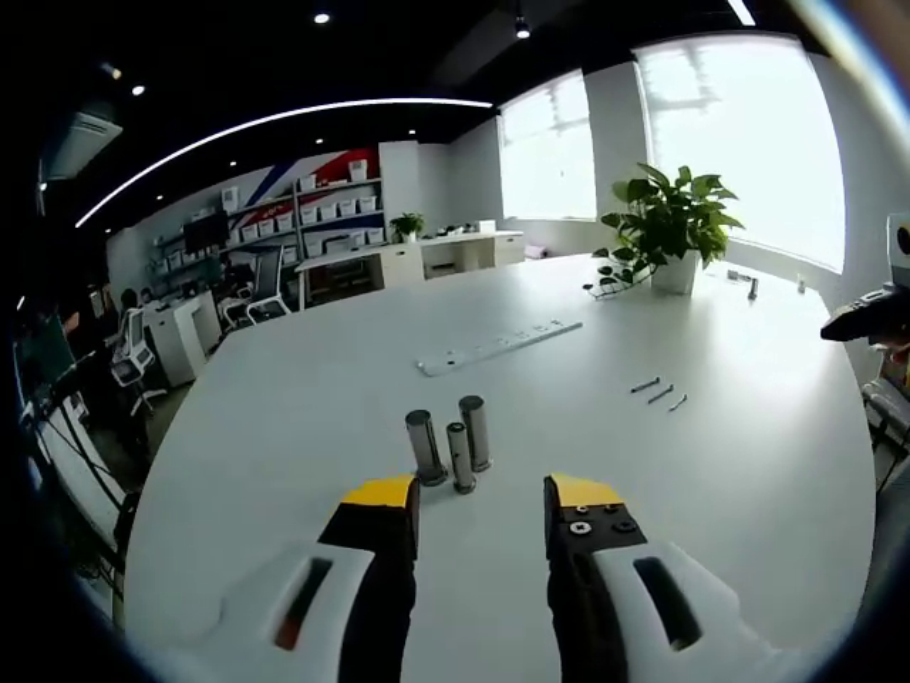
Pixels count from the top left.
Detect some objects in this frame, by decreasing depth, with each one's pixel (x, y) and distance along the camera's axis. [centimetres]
- white storage bin: [374, 235]; 480.4 cm
- white storage bin: [368, 204]; 467.2 cm
- white storage bin: [359, 170]; 439.9 cm
- white storage bin: [330, 211]; 437.1 cm
- white storage bin: [309, 214]; 421.5 cm
- white storage bin: [306, 184]; 407.8 cm
- green potted plant: [405, 226]; 316.4 cm
- white desk: [390, 265]; 278.2 cm
- white office chair: [266, 289]; 178.6 cm
- green potted plant: [666, 226]; 59.6 cm
- metal cylinder: [430, 470]; 22.5 cm
- metal cylinder: [472, 411]; 21.8 cm
- metal cylinder: [464, 478]; 21.4 cm

